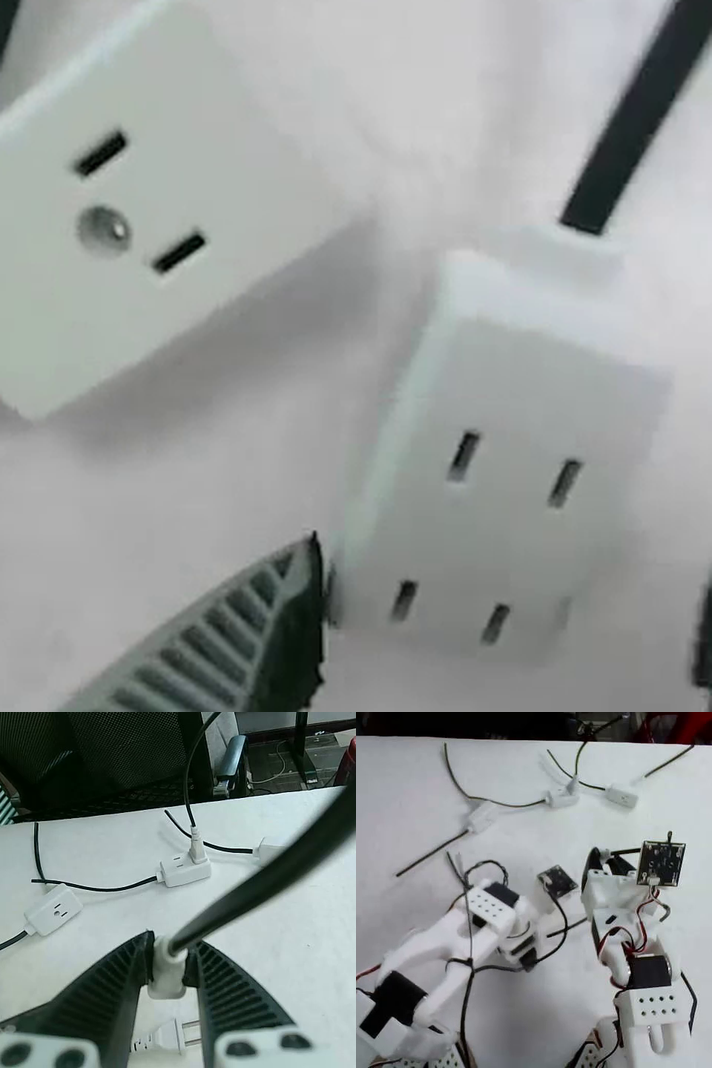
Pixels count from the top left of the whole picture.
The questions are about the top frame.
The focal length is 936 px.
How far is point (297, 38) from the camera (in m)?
0.100
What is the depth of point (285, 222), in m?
0.092
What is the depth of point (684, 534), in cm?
12.9
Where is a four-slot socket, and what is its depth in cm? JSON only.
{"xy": [515, 462], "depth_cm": 10.6}
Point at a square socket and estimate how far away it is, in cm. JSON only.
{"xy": [110, 226], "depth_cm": 9.6}
